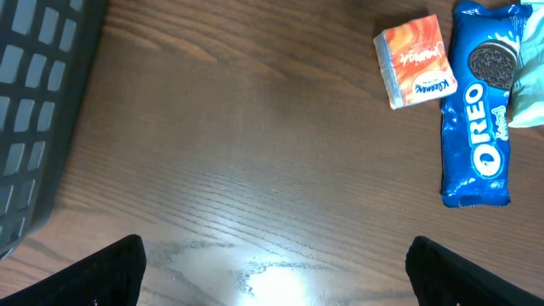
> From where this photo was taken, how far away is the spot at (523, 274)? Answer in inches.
11.2
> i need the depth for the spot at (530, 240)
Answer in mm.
283
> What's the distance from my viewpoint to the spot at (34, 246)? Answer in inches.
12.0
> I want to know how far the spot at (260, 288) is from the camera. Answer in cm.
29.8
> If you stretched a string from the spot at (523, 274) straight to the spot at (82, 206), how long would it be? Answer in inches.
18.7
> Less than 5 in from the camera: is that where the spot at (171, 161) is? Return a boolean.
False
